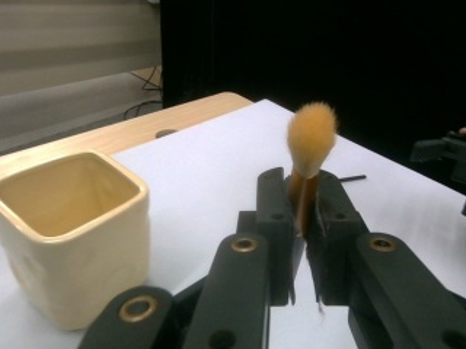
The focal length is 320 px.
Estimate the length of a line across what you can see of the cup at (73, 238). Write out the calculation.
True size ≈ 10.7 cm
Edge pixels: (10, 266), (148, 207)
Size in the image = √((148 - 10)² + (266 - 207)²) = 150 px
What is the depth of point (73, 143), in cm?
47.2
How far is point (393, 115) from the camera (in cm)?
103.0
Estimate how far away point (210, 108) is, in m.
0.65
